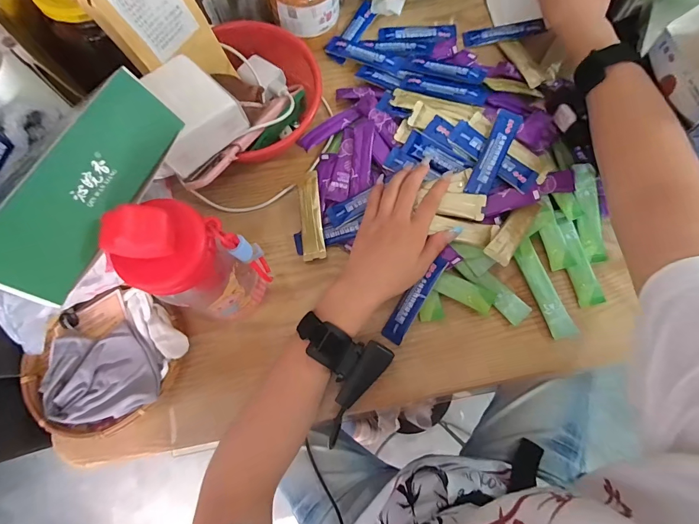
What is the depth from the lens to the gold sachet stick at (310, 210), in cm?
40.0
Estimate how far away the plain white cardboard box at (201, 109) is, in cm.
35.0
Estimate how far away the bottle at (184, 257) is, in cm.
28.9
